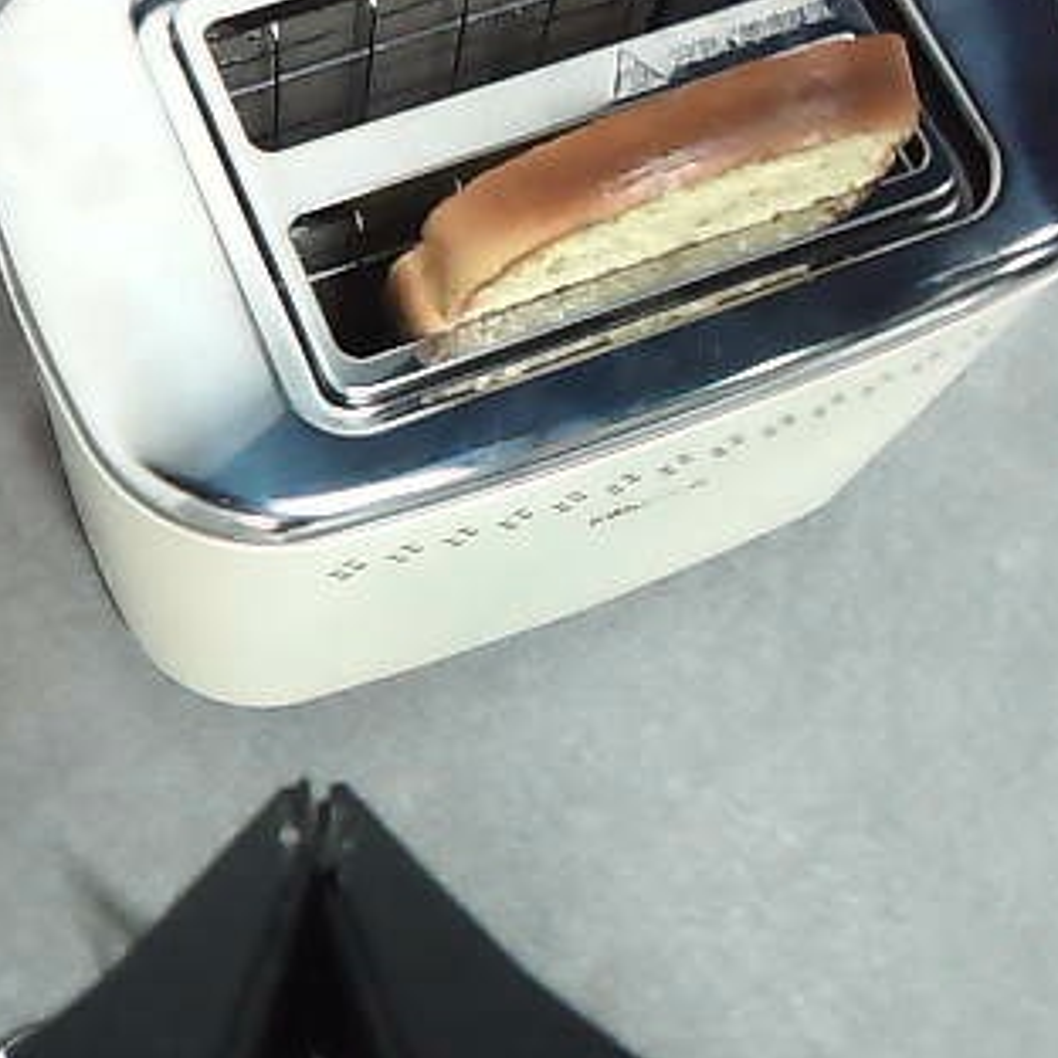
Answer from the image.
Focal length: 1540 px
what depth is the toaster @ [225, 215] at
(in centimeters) 32
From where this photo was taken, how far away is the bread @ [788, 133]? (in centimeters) 29
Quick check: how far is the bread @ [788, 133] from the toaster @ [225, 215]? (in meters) 0.11
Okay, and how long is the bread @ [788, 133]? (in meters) 0.10
